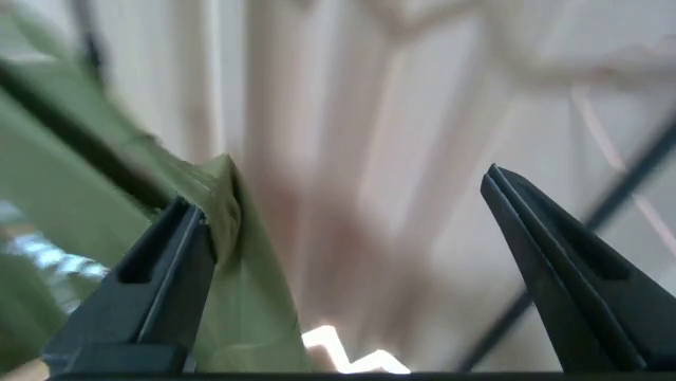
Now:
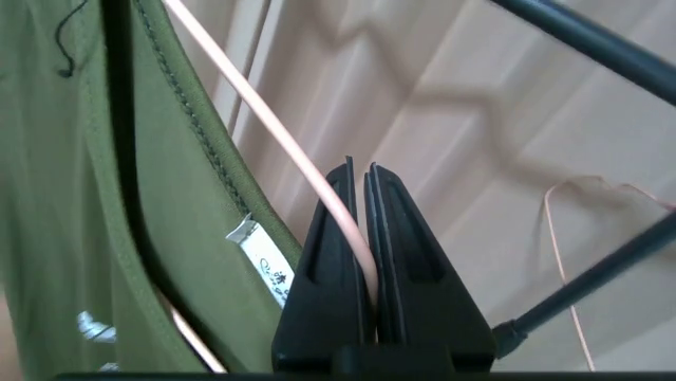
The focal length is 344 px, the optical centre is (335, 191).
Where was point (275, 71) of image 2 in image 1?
[257, 50]
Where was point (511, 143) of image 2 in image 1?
[522, 44]
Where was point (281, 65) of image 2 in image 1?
[261, 41]
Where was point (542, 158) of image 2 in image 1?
[562, 50]
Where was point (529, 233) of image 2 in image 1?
[570, 141]
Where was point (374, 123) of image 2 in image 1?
[369, 72]
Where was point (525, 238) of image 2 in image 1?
[566, 149]
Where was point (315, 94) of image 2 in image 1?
[303, 62]
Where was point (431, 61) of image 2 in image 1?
out of view
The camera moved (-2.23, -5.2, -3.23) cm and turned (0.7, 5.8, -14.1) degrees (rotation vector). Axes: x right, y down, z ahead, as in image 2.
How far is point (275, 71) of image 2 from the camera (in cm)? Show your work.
Match in image 1: (257, 50)
Lens distortion: small
Corrected for the turn = (257, 50) rotated by (-0.7, -5.8, 14.1) degrees = (258, 32)
Parallax in y = 32 - 71 = -39 px
Pixels from centre = 32 - 191 = -159 px
Depth = (focal length · move down - pixels from centre · move ahead) / parallax = (344 · (-5.2) - (-159) · (-3.23)) / (-39) = (-1788.8 - 513.57) / (-39) = -2302.37 / (-39) = 59.0 cm
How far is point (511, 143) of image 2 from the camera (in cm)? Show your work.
Match in image 1: (522, 44)
Lens distortion: small
Corrected for the turn = (522, 44) rotated by (-0.7, -5.8, 14.1) degrees = (506, 99)
Parallax in y = 99 - 143 = -44 px
Pixels from centre = 99 - 191 = -92 px
Depth = (focal length · move down - pixels from centre · move ahead) / parallax = (344 · (-5.2) - (-92) · (-3.23)) / (-44) = (-1788.8 - 297.16) / (-44) = -2085.96 / (-44) = 47.4 cm
